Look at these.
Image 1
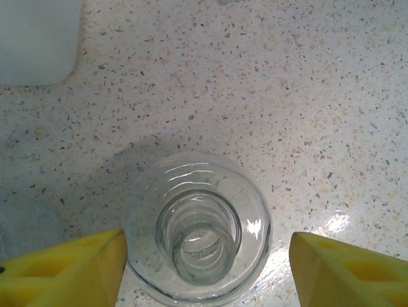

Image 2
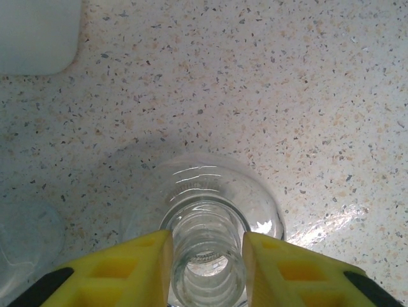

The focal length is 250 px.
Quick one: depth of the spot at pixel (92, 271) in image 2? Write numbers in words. Six centimetres.
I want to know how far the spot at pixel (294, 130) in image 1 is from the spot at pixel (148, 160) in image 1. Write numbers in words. Eleven centimetres.
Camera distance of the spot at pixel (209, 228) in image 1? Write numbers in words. Nine centimetres.
